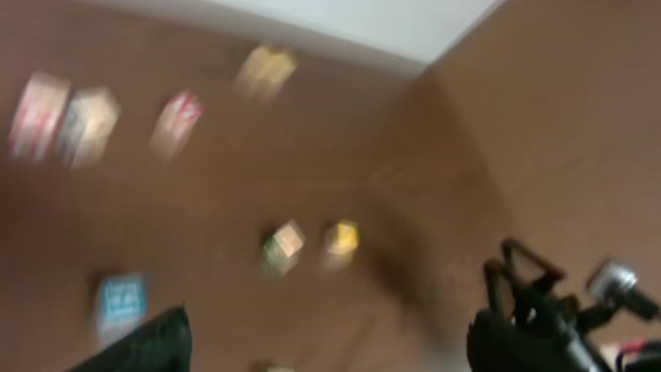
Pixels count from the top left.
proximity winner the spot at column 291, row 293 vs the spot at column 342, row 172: spot at column 291, row 293
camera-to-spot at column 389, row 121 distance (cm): 82.0
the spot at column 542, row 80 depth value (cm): 85.3
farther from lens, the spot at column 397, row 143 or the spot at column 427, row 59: spot at column 427, row 59
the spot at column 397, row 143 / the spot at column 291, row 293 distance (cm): 45.3
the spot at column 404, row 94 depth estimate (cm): 93.9
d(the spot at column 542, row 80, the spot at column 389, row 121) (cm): 36.8
